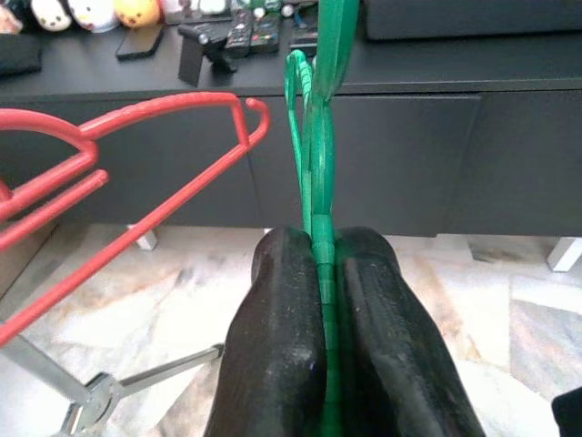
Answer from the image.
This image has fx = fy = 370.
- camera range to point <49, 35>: 33.6 in.
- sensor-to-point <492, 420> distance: 28.7 in.
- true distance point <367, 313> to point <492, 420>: 33.7 in.
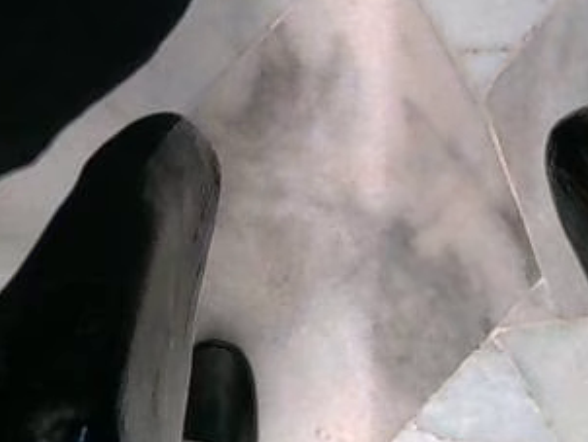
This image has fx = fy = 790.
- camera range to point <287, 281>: 26.3 in.
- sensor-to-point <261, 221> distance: 26.3 in.
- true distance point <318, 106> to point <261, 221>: 4.3 in.
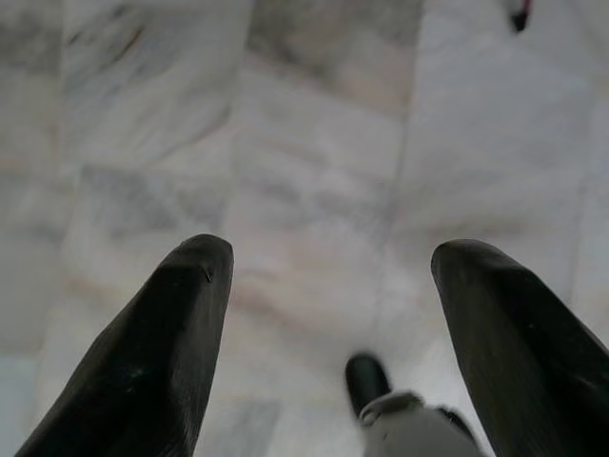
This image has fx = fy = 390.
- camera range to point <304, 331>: 24.7 in.
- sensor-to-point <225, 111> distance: 28.0 in.
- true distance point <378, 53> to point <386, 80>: 2.6 in.
